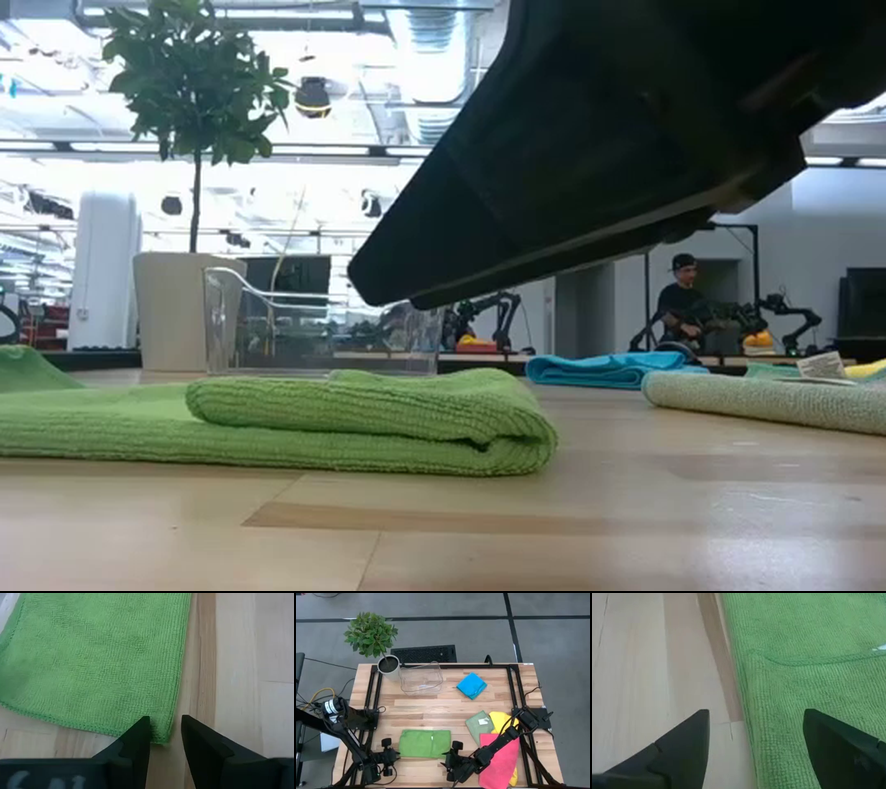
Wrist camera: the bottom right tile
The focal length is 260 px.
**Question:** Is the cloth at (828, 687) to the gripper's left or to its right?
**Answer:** right

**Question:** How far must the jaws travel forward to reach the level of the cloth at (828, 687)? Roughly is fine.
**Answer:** 6cm

